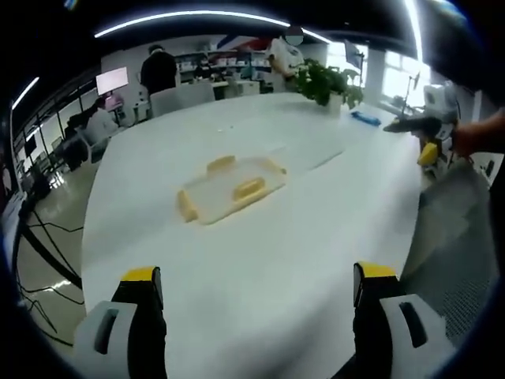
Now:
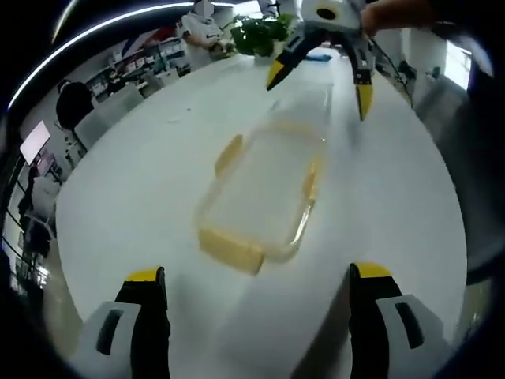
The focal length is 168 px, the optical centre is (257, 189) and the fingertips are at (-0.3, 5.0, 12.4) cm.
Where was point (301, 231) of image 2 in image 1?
[225, 218]
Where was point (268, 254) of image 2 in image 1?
[199, 218]
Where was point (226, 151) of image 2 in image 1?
[217, 161]
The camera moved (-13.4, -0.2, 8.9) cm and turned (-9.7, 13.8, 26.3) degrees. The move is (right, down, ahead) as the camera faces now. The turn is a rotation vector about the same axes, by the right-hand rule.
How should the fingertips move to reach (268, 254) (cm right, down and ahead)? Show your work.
Same point in image 1: (199, 218)
Lens distortion: small
Corrected for the turn = (199, 218) rotated by (9.7, -13.8, -26.3) degrees = (167, 226)
Disparity in x = 167 - 268 = -101 px
Pixels from centre = 167 - 257 = -90 px
Depth = (focal length * move right - pixels from centre * move ahead) / disparity = (168 * (-13.4) - (-90) * 8.9) / (-101) = (-2251.2 - (-801)) / (-101) = -1450.2 / (-101) = 14.4 cm
Right of the camera ~ 1.0 cm
Down from the camera ~ 5.9 cm
From the fingertips = (right, down, depth) - fingertips = (1.0, 5.9, 14.4) - (-0.3, 5.0, 12.4) = (1.3, 0.9, 2.0) cm
Between the fingers? no
